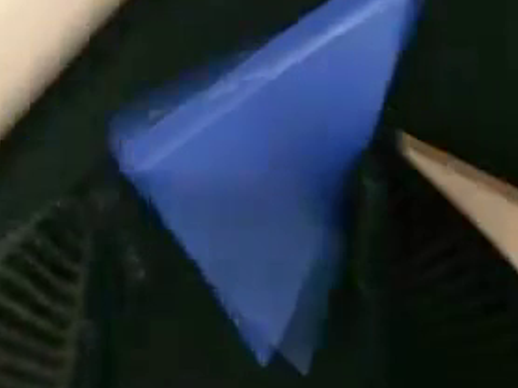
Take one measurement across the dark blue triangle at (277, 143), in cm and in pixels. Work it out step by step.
Actual span ≈ 3.0 cm
Edges: (143, 102), (353, 167)
Span in the image = sqrt((353 - 143)^2 + (167 - 102)^2) = 220 px
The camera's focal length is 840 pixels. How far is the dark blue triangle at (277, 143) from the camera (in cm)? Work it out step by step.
Distance = focal length * actual span / span in the image = 840 * 3.0 / 220 = 11.5 cm
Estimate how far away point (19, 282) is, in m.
0.099
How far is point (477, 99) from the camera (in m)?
0.119
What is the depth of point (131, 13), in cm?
11.3
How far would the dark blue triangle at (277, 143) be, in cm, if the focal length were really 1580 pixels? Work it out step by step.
Distance = focal length * actual span / span in the image = 1580 * 3.0 / 220 = 21.5 cm
